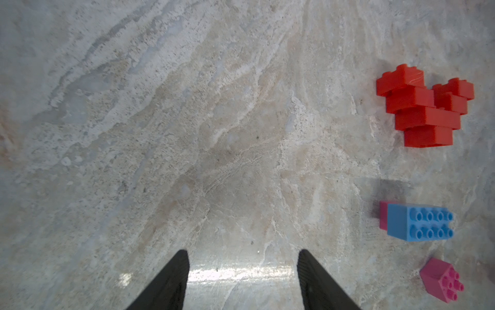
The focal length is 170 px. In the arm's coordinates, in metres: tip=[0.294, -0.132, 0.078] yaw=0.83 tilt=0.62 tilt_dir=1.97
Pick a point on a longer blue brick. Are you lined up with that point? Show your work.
Longer blue brick: at (420, 222)
Spot straight below the gripper: (223, 223)
Gap right in the picture: about 0.195 m
Gap up in the picture: about -0.004 m
Picture right, in the arm's axes = (cos(yaw), sin(yaw)) = (cos(0.83), sin(0.83)) = (0.675, 0.738)
Picture up, in the arm's axes = (-sin(yaw), cos(yaw)) = (-0.738, 0.675)
Move = gap right * picture right + gap up * picture up = 0.195 * (0.675, 0.738) + (-0.004) * (-0.738, 0.675) = (0.135, 0.141) m
New position = tip + move = (0.294, -0.132) + (0.135, 0.141) = (0.429, 0.009) m
Distance to move = sqrt(0.135^2 + 0.141^2) = 0.195 m
Lined up (within 0.02 m)? 0.195 >= 0.02, so no
